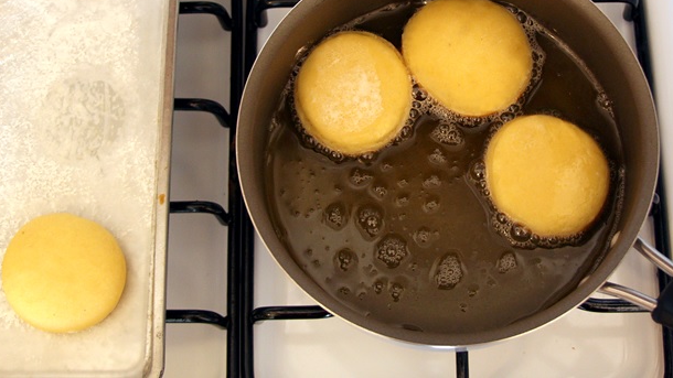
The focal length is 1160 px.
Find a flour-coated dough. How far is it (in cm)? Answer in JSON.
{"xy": [63, 272], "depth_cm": 65.3}
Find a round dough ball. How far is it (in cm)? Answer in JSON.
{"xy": [468, 54], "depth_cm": 66.2}
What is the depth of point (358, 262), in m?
0.656
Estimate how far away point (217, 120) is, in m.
0.702
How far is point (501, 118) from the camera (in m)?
0.676
